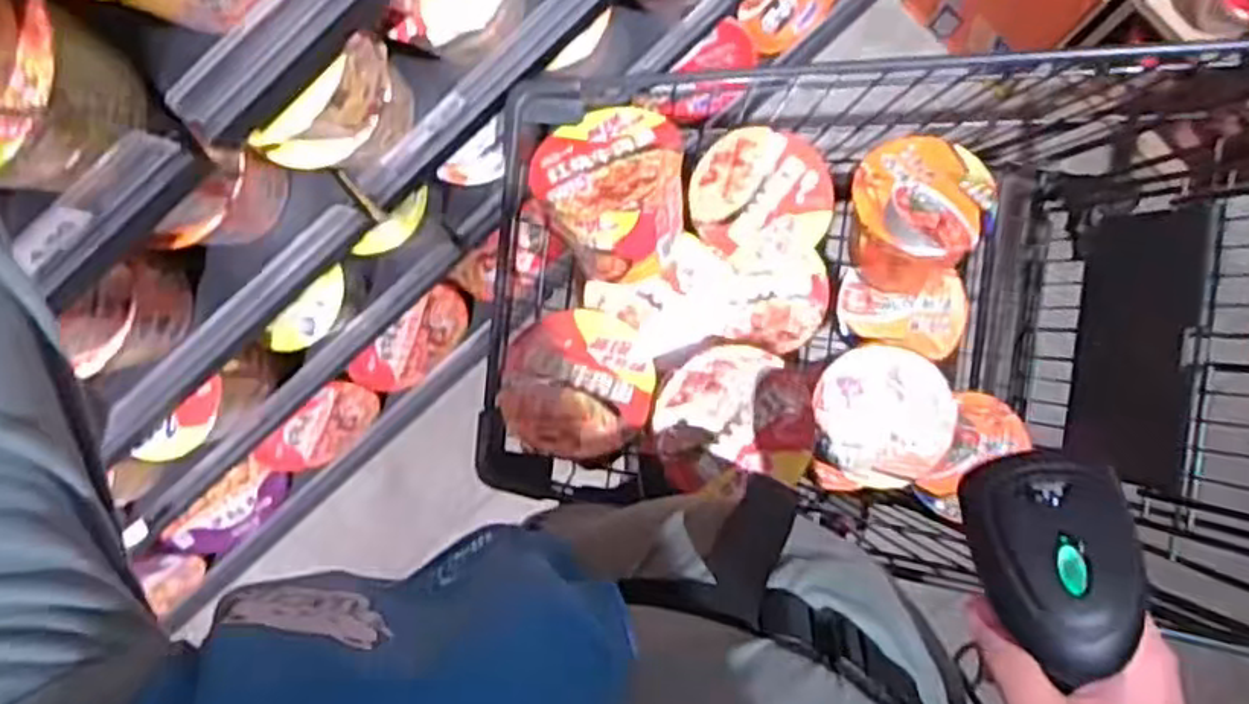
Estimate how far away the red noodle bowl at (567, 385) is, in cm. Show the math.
Endpoints: (500, 387), (656, 387)
Physical size ≈ 14.3 cm
Apparent size = 656 - 500 = 156 px
Focal length ≈ 940 px
Depth = focal length * physical size / apparent size = 940 * 14.3 / 156 = 86.2 cm
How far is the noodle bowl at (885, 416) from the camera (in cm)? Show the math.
Endpoints: (811, 406), (958, 406)
Physical size ≈ 14.3 cm
Apparent size = 958 - 811 = 147 px
Depth = focal length * physical size / apparent size = 940 * 14.3 / 147 = 91.4 cm
